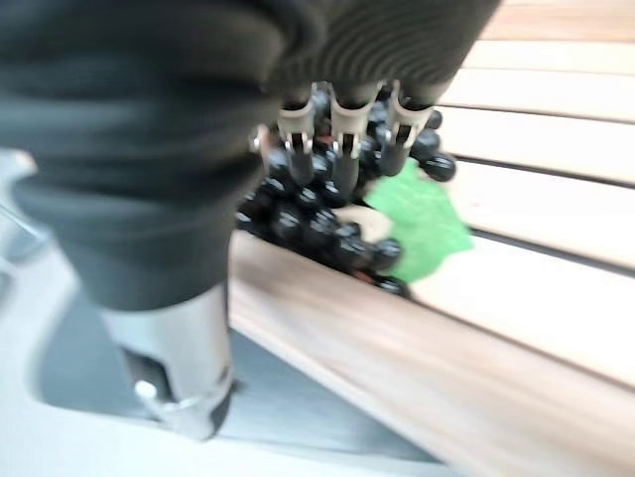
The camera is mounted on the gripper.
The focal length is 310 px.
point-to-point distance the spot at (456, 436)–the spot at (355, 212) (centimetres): 11.7
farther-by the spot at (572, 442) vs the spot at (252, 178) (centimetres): 3.7
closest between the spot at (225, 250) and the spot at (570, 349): spot at (225, 250)
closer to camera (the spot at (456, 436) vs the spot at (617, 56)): spot at (456, 436)
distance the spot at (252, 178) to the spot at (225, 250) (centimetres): 1.8
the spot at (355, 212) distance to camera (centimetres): 18.3
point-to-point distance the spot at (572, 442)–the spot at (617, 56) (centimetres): 24.8
